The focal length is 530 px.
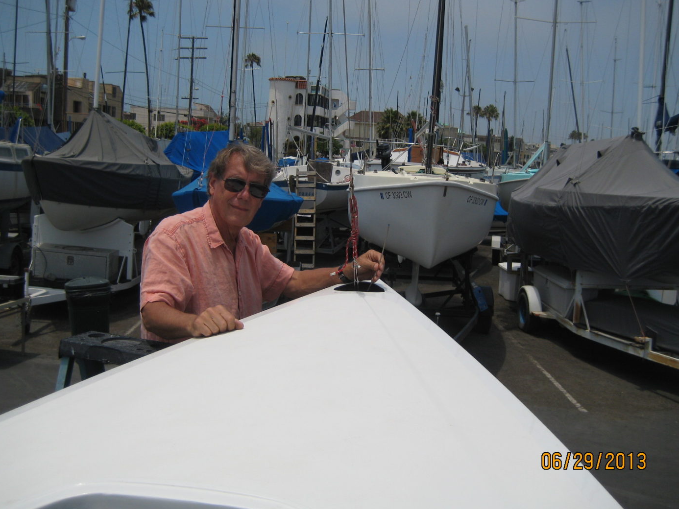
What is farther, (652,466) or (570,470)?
(652,466)

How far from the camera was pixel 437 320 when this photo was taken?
27.1 feet

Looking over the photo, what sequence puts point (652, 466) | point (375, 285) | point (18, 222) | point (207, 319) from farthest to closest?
1. point (18, 222)
2. point (652, 466)
3. point (375, 285)
4. point (207, 319)

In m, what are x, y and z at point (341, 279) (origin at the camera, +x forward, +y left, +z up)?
(2.66, -0.01, -0.12)

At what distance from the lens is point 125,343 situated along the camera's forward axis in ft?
7.01

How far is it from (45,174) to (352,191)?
709 cm

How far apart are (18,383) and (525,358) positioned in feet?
20.3

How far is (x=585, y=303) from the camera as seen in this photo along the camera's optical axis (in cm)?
721

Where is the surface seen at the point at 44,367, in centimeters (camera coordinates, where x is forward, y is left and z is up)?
(600, 332, -128)

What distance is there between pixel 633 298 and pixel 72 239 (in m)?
8.51

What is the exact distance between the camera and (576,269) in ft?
23.3

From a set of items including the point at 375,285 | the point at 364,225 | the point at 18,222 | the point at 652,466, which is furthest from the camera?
the point at 18,222

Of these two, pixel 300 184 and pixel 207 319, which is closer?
pixel 207 319

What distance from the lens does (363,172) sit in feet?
29.2

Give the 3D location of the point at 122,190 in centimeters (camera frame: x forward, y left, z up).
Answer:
(852, 347, 103)

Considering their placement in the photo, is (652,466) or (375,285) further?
(652,466)

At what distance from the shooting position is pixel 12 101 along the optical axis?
71.0 feet

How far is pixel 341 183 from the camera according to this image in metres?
15.0

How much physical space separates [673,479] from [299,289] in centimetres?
343

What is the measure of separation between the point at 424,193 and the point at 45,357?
506cm

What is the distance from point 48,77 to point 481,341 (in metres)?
17.5

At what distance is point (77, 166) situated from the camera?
8.11 m

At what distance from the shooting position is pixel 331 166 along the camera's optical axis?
15.8m
